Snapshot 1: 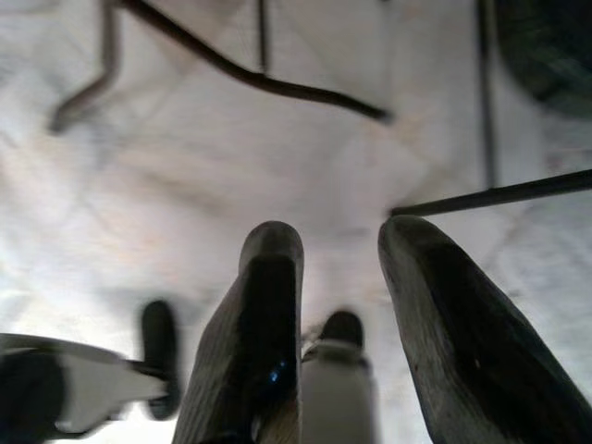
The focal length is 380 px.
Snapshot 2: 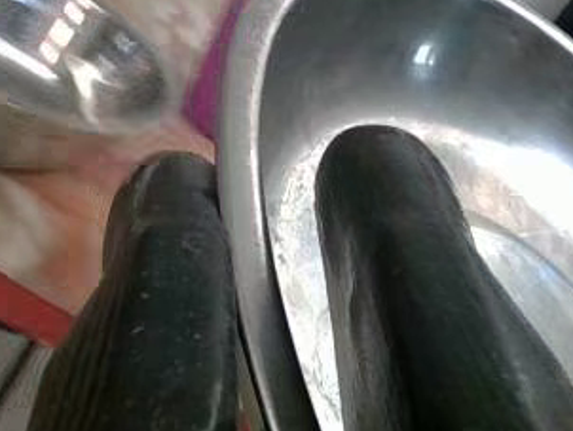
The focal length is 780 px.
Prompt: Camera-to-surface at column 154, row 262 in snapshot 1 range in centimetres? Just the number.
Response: 65.4

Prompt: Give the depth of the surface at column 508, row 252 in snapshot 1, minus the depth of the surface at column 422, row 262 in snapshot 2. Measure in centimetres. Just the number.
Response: 53.2

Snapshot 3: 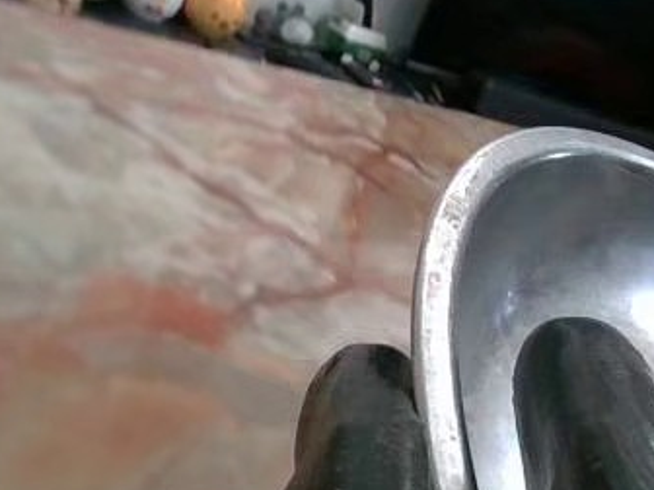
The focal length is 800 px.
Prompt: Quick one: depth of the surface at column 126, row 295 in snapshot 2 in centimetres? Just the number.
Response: 6.7

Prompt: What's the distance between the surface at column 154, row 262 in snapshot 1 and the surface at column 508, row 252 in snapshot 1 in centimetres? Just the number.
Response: 59.6

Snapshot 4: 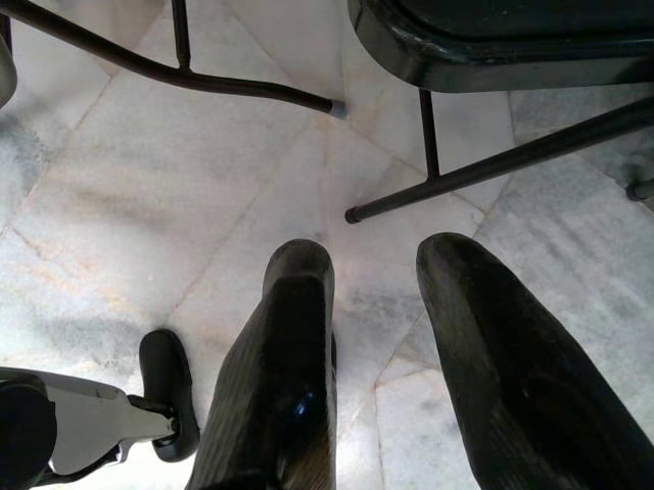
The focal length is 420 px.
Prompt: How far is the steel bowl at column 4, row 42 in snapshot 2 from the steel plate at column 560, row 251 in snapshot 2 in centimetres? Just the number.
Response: 27.8

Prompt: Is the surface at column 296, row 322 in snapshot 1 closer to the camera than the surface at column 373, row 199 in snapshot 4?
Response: Yes.

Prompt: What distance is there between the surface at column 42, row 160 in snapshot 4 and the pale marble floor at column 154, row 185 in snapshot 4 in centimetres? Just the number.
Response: 19.8

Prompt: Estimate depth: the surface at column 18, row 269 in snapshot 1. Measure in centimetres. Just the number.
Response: 68.2

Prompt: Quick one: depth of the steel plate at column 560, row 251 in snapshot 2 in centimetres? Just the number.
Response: 20.0

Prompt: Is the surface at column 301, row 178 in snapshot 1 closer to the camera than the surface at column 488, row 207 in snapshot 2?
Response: No.

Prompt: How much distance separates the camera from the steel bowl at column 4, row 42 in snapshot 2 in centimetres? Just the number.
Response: 36.1

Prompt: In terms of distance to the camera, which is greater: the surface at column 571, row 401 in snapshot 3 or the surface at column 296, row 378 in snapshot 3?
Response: surface at column 296, row 378 in snapshot 3

